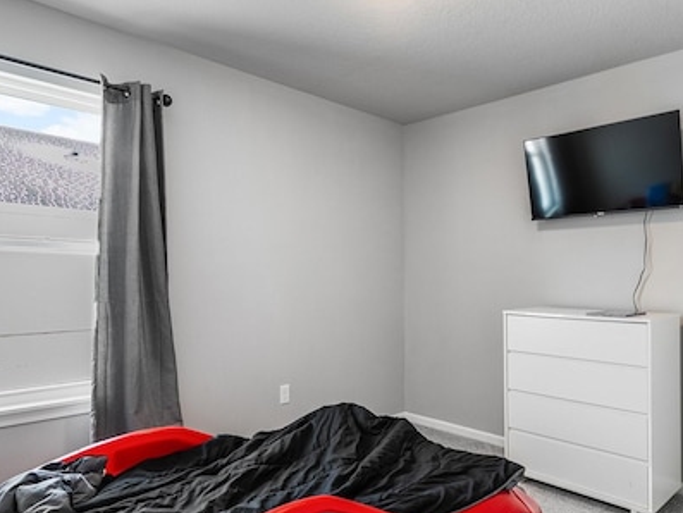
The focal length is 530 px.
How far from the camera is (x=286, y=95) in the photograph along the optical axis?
3.52 m

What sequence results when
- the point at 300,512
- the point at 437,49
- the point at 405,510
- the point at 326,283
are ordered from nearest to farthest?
1. the point at 300,512
2. the point at 405,510
3. the point at 437,49
4. the point at 326,283

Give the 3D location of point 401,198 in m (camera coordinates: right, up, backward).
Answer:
(0.49, 0.45, -4.26)

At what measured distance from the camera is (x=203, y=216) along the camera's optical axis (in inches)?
122

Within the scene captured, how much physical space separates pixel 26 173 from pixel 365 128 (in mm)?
2262

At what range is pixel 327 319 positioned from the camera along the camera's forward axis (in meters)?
3.70

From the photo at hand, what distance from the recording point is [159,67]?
9.73ft

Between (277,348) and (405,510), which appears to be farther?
(277,348)

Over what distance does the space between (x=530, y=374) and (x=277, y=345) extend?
1.57 meters

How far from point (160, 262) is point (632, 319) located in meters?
2.36

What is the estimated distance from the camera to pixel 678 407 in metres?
2.64

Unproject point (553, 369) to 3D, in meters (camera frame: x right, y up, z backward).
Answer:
(1.15, -0.61, -2.77)

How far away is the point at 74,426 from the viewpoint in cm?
259

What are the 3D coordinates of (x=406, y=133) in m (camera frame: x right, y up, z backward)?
(0.53, 0.97, -4.28)

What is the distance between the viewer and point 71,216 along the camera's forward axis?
269 cm

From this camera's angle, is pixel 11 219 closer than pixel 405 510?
No

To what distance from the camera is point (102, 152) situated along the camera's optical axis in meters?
2.66

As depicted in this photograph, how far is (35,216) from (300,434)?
162 cm

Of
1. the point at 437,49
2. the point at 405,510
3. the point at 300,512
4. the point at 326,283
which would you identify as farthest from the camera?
the point at 326,283

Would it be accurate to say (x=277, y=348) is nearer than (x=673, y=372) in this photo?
No

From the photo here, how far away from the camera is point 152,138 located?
279cm

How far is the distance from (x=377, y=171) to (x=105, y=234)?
6.93ft

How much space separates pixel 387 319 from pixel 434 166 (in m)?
1.23
